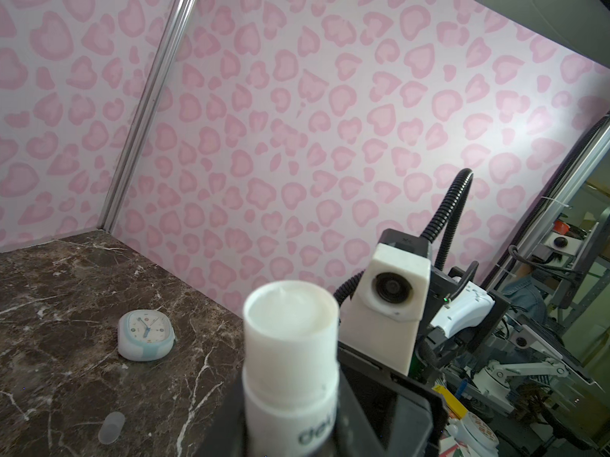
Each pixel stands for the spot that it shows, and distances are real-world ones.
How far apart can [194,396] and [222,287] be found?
349mm

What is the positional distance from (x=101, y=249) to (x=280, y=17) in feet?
2.361

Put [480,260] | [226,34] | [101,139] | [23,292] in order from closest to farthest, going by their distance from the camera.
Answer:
[23,292] → [101,139] → [226,34] → [480,260]

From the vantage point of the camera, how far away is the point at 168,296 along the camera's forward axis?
0.623 metres

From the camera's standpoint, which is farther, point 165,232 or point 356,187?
point 165,232

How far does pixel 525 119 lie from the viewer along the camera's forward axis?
65.1cm

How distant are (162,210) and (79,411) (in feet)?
1.685

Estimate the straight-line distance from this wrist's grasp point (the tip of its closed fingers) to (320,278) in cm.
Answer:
66.7

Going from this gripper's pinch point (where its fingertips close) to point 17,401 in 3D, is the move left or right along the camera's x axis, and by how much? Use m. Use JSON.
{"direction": "left", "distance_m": 0.370}

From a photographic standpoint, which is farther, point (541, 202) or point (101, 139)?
point (541, 202)

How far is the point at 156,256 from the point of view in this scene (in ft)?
2.525

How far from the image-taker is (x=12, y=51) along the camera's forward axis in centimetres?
38.1

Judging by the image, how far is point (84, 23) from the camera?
1.507 feet

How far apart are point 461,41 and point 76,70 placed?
0.853 m

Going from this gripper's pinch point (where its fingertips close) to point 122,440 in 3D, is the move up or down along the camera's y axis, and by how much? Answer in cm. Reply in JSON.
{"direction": "down", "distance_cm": 22.6}

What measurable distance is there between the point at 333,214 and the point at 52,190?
67.9 centimetres

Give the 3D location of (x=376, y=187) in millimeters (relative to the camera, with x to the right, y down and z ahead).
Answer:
(188, -104, 704)

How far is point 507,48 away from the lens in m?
0.633

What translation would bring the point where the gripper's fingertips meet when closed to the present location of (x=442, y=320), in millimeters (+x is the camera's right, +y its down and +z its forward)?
(194, 68, 272)

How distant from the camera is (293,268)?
75.4 cm

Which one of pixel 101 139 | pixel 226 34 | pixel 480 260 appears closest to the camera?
pixel 101 139

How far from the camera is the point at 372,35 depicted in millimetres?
645

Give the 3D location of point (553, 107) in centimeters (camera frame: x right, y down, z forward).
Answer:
(57.8, -26.3, 64.1)

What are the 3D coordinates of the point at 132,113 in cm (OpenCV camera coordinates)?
(-46.5, -28.8, 65.7)

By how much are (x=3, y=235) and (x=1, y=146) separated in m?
0.187

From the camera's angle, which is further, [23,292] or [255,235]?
[255,235]

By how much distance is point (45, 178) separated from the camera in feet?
1.712
